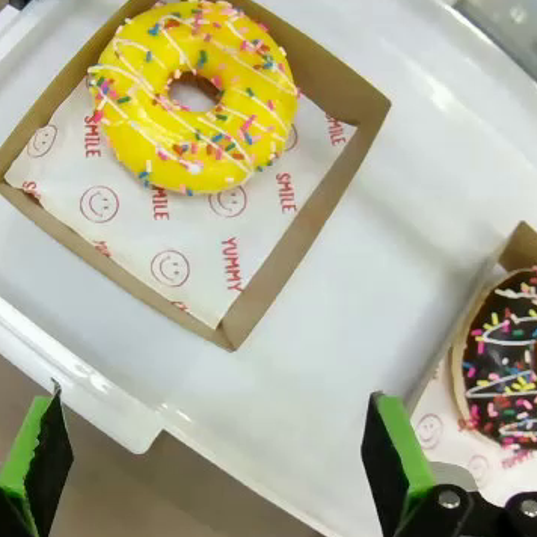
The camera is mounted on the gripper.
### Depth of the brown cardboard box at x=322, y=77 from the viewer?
0.255 metres.

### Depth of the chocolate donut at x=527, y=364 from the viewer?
0.226 metres.

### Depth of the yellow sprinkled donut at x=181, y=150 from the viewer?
0.225 metres.

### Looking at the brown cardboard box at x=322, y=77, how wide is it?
0.136 metres.

